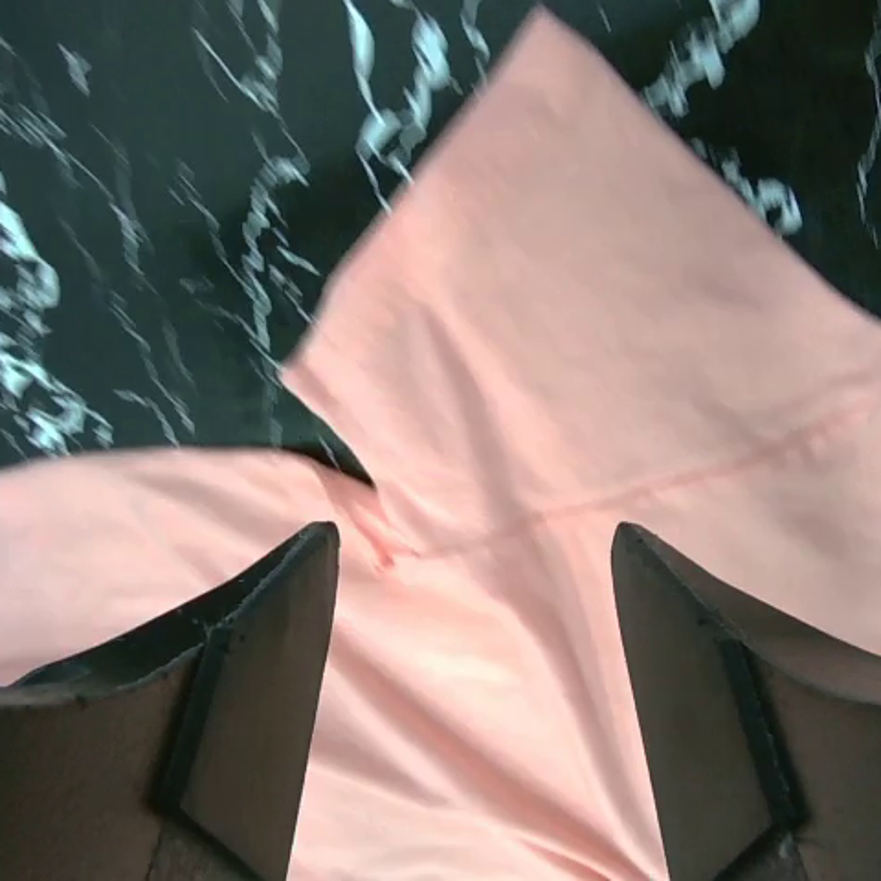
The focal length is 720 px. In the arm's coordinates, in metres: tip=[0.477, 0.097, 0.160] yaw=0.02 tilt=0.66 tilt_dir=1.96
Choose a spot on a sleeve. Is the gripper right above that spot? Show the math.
Sleeve: at (621, 386)
Where the gripper would land: (577, 404)
Offset right in the picture: about 0.017 m
Offset up in the picture: about 0.008 m
Picture right, in the arm's axes = (cos(yaw), sin(yaw)) = (cos(0.02), sin(0.02)) = (1.000, 0.020)
Picture up, in the arm's axes = (-sin(yaw), cos(yaw)) = (-0.020, 1.000)
Move = offset right * picture right + offset up * picture up = 0.017 * (1.000, 0.020) + 0.008 * (-0.020, 1.000) = (0.017, 0.008) m
New position = tip + move = (0.477, 0.097) + (0.017, 0.008) = (0.494, 0.105) m
Distance to move = sqrt(0.017^2 + 0.008^2) = 0.019 m
Lined up (within 0.02 m)? 0.019 < 0.02, so yes
